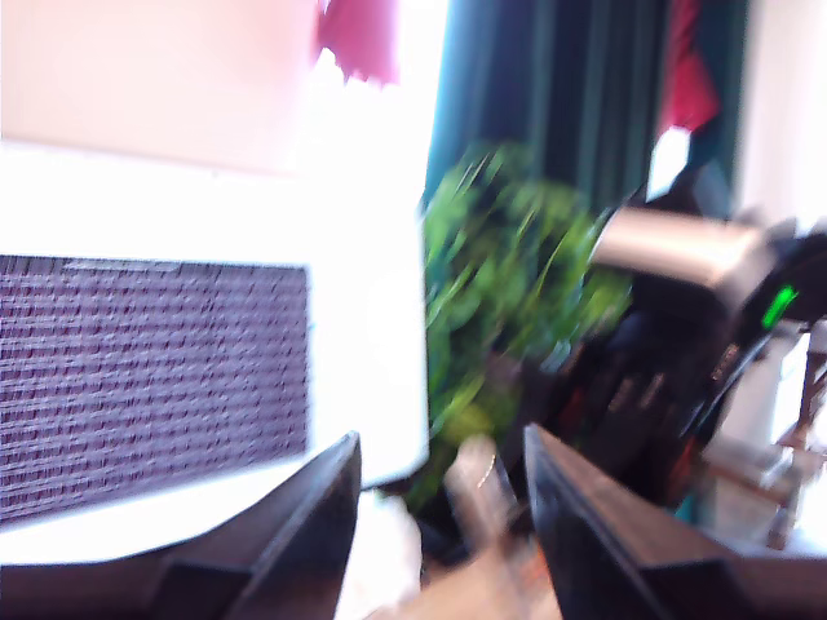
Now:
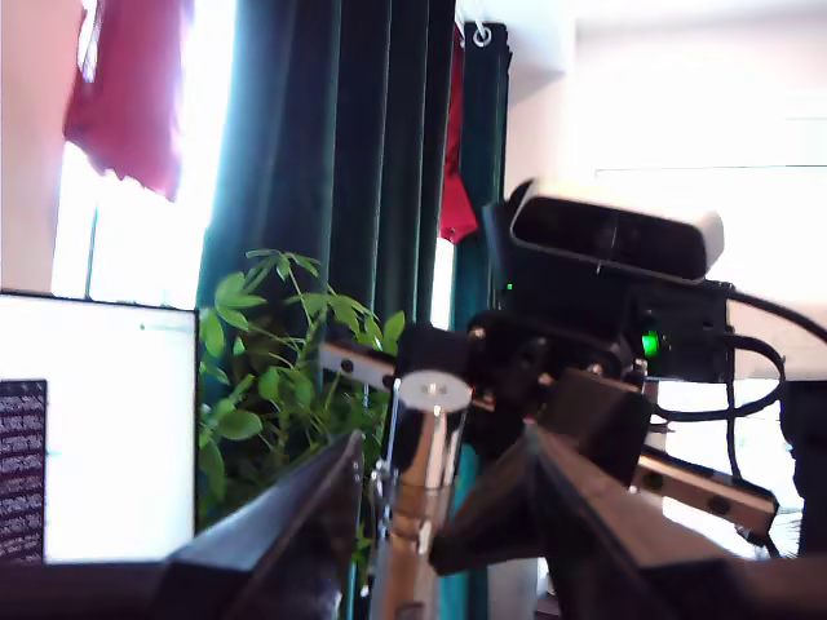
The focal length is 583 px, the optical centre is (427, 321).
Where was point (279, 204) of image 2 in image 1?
[494, 101]
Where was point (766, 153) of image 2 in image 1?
out of view
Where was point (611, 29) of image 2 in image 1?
out of view
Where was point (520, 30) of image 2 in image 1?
out of view
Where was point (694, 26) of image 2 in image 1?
out of view
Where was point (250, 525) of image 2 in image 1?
on the gripper
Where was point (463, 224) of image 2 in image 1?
[699, 106]
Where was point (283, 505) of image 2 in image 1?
on the gripper
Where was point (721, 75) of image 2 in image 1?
out of view
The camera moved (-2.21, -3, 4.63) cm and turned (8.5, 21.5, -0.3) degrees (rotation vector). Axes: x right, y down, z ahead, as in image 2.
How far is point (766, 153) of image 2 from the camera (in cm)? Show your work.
Same point in image 1: out of view, so can't triangulate
Depth by eye ≈ 228.7 cm
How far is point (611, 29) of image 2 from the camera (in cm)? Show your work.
Same point in image 1: out of view, so can't triangulate
Depth by eye ≈ 248.2 cm
